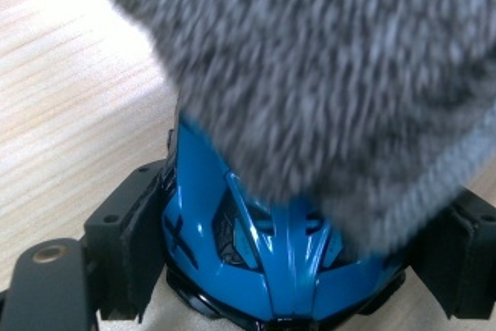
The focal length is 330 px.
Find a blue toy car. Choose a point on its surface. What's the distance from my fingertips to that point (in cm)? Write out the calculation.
Where the fingertips would meet: at (278, 182), depth ≈ 11.4 cm
Blue toy car: at (263, 270), depth ≈ 7.2 cm
Forward = object depth − fingertip depth = 7.2 − 11.4 = -4.2 cm
Right of the fingertips ≈ -0.7 cm
Down from the fingertips ≈ 1.7 cm
Total distance = √(forward² + right² + down²) = √((-4.2)² + (-0.7)² + 1.7²) = 4.6 cm
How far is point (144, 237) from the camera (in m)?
0.071
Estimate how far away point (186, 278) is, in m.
0.074
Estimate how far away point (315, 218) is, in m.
0.075
